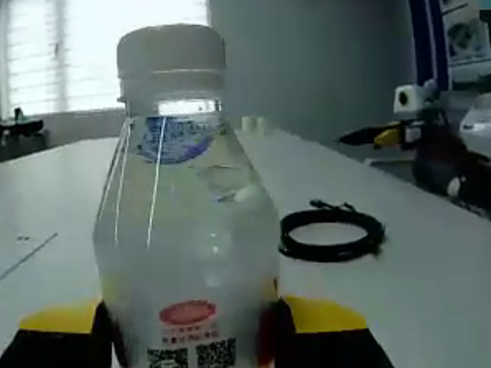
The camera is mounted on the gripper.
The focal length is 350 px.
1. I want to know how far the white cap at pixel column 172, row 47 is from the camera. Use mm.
87 mm
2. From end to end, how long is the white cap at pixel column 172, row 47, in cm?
3.0 cm
